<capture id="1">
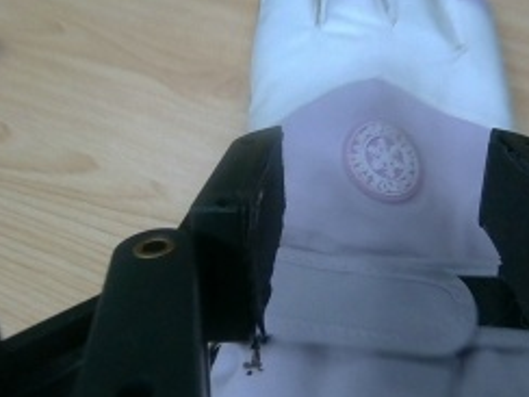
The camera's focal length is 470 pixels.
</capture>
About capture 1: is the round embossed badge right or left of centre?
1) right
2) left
1
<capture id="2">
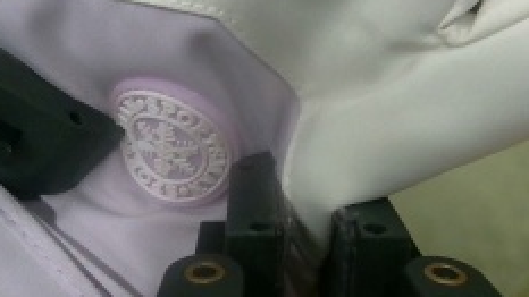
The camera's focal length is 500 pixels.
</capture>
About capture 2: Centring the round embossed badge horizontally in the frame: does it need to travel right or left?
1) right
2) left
1
